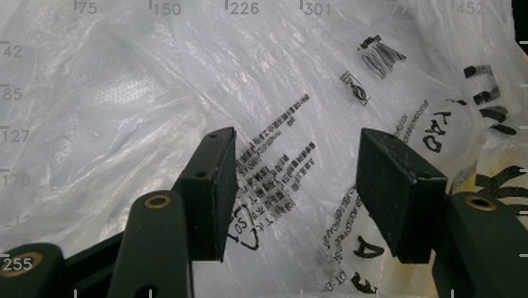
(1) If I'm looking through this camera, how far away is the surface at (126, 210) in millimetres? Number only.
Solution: 104
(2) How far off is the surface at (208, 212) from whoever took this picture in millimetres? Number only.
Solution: 72
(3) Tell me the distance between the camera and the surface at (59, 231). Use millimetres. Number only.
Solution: 94
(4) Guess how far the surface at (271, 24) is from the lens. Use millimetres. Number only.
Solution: 163
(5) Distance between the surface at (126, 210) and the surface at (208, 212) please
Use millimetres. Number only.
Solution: 47
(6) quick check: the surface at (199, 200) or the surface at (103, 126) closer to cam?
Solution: surface at (199, 200)
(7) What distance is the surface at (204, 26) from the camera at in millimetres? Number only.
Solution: 144
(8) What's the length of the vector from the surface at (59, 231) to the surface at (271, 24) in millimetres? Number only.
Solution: 135
